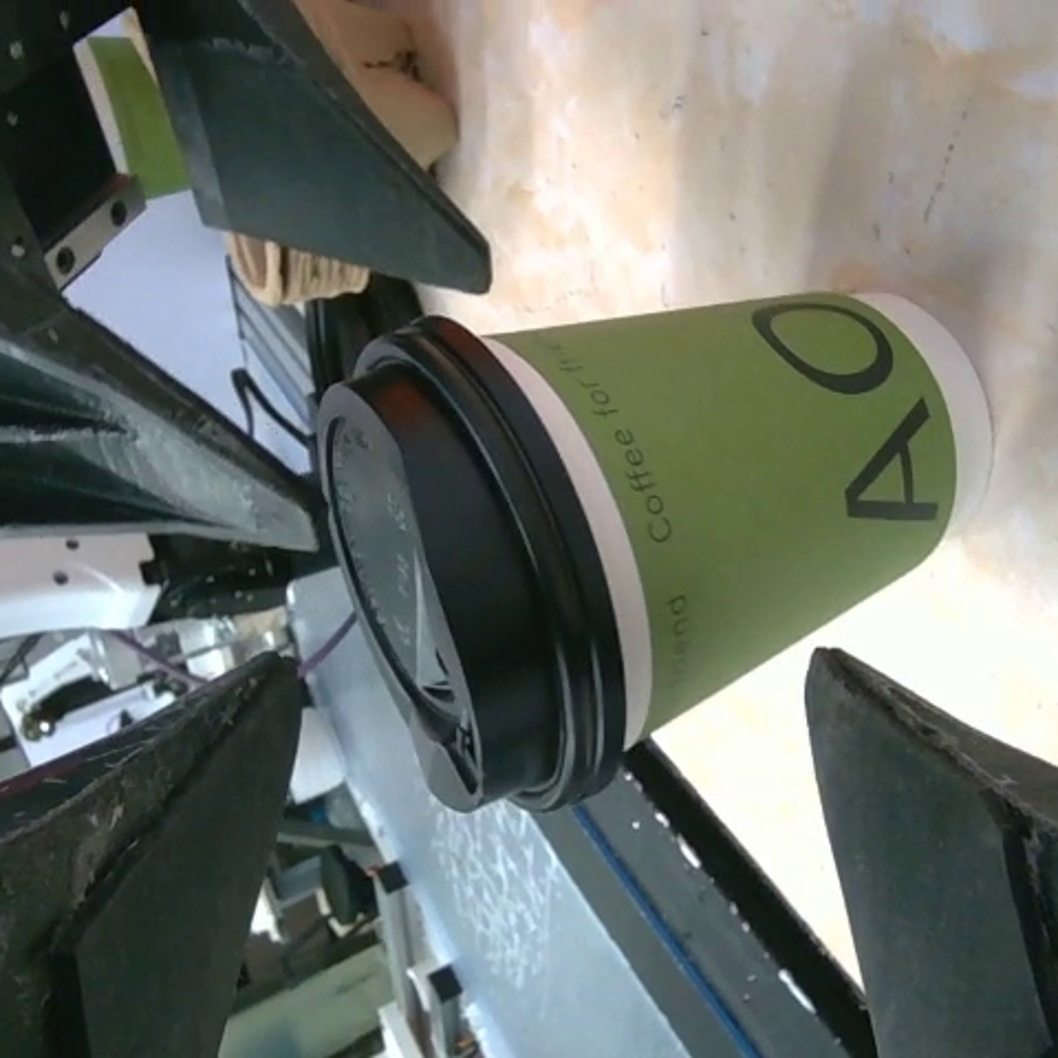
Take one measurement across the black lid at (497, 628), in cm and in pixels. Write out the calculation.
True size ≈ 8.0 cm
Opposite edges: (380, 341), (569, 802)
Apparent size = √((569 - 380)² + (802 - 341)²) = 498 px
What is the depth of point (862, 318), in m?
0.19
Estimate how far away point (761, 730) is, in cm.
30.5
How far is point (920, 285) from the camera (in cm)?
19.8
